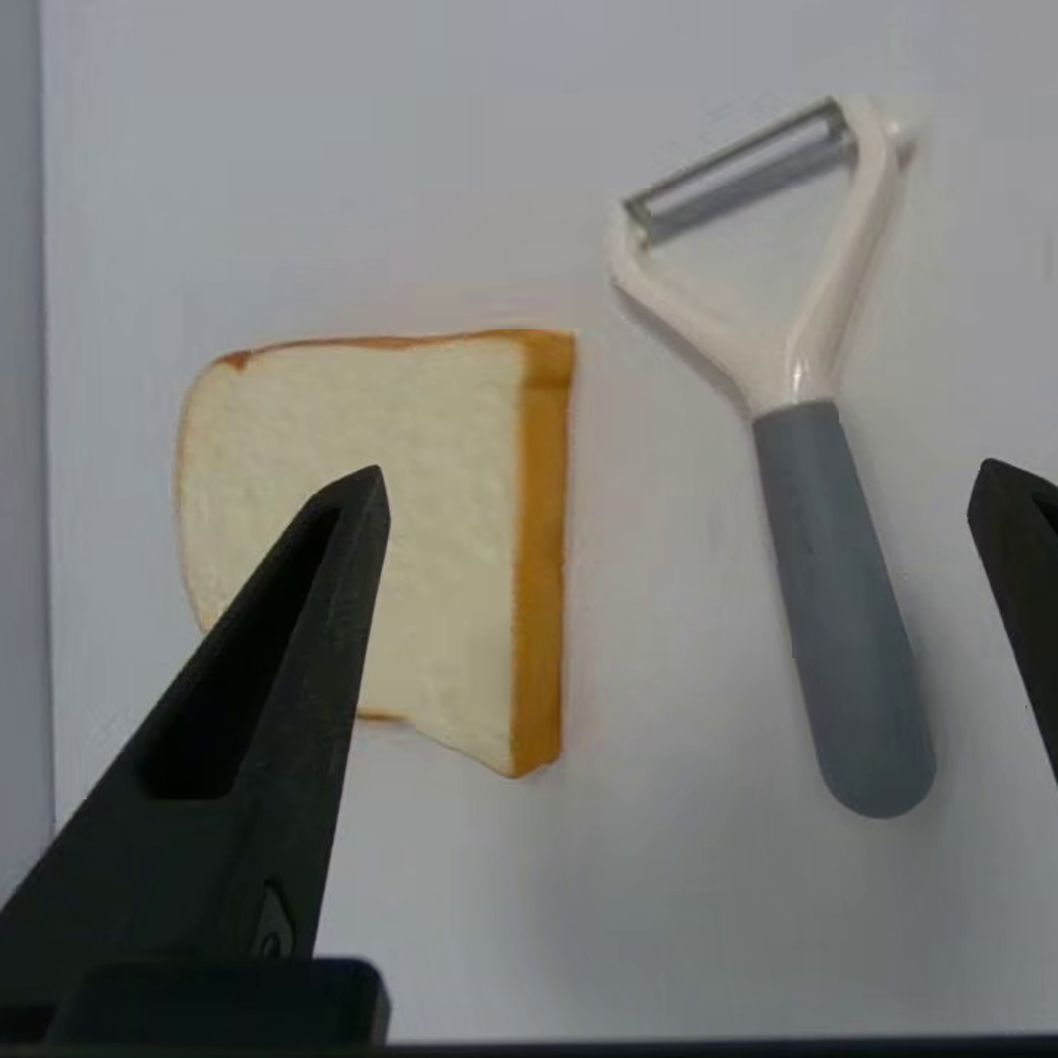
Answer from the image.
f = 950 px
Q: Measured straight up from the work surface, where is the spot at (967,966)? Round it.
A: It's 0.00 m up.
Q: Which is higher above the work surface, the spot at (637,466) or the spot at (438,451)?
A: It's the spot at (438,451).
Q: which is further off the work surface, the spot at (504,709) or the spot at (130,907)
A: It's the spot at (130,907).
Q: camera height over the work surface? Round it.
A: It's 0.20 m up.
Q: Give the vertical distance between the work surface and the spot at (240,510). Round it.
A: It's 0.02 m up.
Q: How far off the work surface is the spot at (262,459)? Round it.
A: Its height is 0.02 m.
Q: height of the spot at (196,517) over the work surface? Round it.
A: Its height is 0.02 m.
